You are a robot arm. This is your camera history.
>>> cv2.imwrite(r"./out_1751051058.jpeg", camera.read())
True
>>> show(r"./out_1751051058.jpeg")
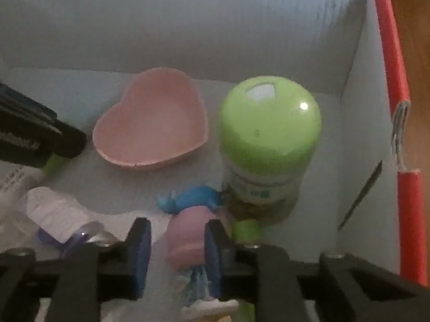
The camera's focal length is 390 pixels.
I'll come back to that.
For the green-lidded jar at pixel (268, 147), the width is 4.2 centimeters.
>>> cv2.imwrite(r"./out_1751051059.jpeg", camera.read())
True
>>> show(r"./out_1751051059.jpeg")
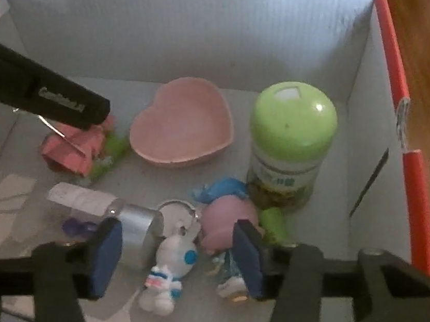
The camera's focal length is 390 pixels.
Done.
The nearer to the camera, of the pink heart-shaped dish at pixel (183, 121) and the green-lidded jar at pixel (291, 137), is the green-lidded jar.
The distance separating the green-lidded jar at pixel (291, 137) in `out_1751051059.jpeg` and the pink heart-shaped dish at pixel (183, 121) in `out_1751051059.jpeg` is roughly 10.1 centimeters.
